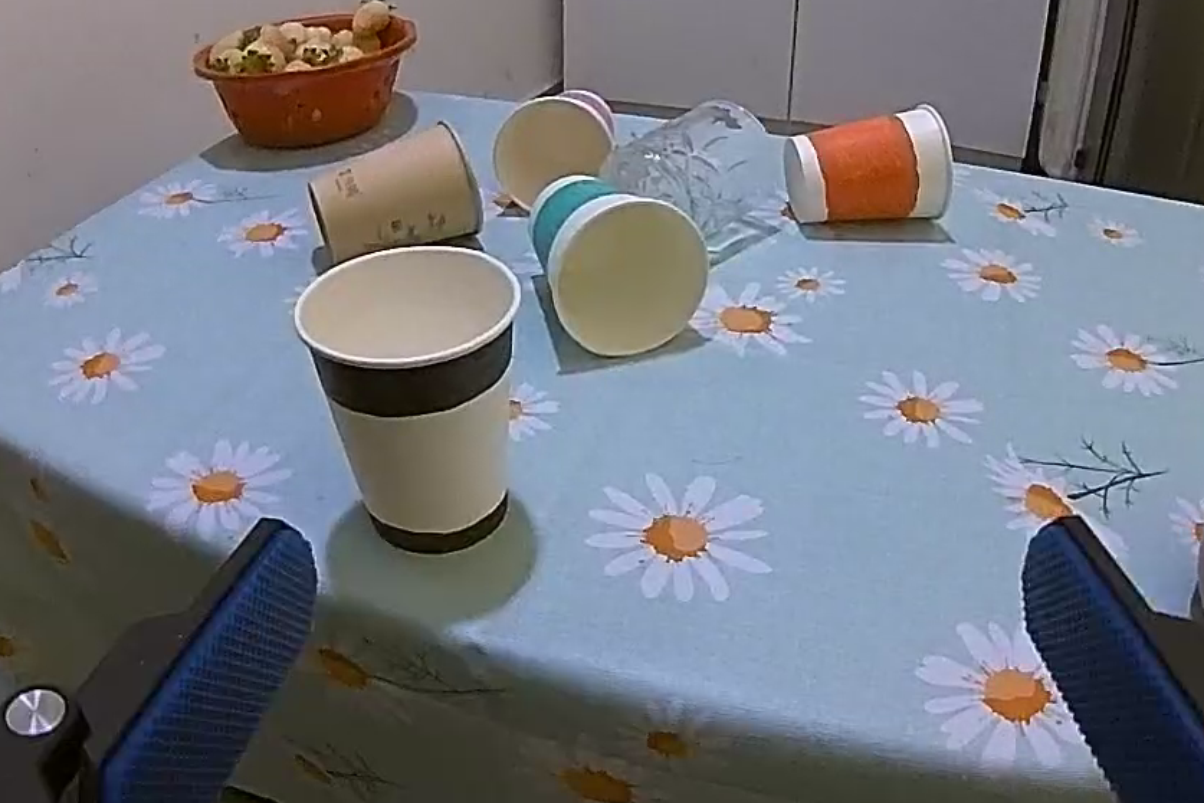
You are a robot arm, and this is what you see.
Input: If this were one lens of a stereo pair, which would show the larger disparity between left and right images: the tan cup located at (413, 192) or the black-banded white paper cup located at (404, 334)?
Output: the black-banded white paper cup
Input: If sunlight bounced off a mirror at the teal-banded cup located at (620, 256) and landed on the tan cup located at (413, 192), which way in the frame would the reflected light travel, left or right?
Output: left
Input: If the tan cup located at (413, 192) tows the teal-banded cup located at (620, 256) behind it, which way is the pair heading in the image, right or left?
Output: left
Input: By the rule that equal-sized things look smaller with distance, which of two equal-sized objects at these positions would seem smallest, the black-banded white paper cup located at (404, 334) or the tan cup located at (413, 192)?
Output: the tan cup
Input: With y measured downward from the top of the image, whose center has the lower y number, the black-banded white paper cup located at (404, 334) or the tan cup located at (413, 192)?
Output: the tan cup
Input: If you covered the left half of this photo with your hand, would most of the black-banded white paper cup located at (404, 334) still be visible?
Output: no
